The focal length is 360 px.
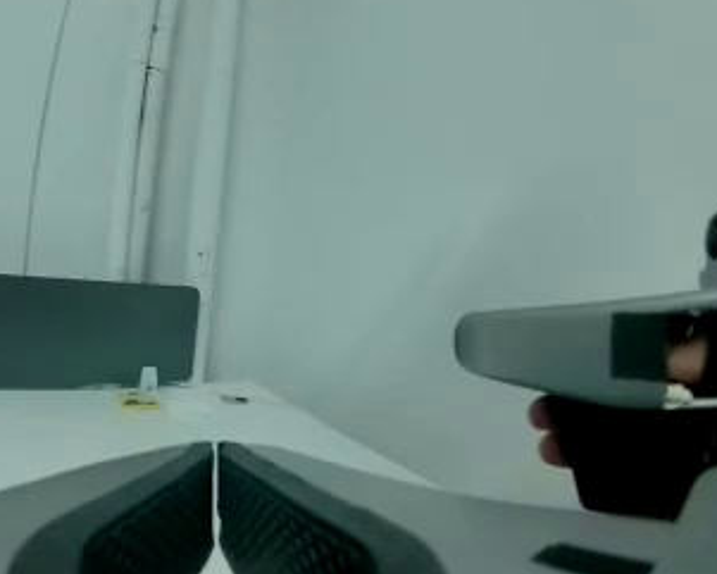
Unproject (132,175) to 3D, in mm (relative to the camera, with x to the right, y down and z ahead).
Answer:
(-492, -260, 672)

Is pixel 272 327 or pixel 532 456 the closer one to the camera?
pixel 532 456

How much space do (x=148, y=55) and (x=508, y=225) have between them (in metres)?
0.877

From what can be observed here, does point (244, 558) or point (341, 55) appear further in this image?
point (341, 55)

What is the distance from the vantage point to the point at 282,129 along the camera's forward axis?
1.043 metres

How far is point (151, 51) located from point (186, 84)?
144 millimetres

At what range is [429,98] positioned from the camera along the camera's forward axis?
2.432 feet

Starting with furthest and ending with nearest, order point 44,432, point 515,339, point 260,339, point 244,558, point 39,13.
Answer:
point 260,339 > point 39,13 > point 44,432 > point 515,339 > point 244,558

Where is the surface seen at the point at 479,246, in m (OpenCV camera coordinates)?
(0.221, -0.071, 0.684)

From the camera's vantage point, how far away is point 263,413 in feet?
2.464

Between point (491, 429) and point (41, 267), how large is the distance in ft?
3.225

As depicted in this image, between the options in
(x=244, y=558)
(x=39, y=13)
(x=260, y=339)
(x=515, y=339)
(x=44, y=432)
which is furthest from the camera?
(x=260, y=339)

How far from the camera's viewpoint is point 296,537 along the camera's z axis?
0.235 feet

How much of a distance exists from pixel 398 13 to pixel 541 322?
3.026ft

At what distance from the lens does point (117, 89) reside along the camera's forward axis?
673 mm

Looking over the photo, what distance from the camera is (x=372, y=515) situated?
0.229ft

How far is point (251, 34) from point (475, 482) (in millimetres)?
1311

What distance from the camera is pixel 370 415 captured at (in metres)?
0.808

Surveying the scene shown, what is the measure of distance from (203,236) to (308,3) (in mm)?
835

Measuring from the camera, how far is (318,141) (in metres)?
0.948

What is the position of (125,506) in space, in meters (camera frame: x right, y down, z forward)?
(-0.044, 0.048, 0.057)

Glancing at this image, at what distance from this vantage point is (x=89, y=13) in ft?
1.918

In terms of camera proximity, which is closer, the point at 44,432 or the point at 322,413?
the point at 44,432
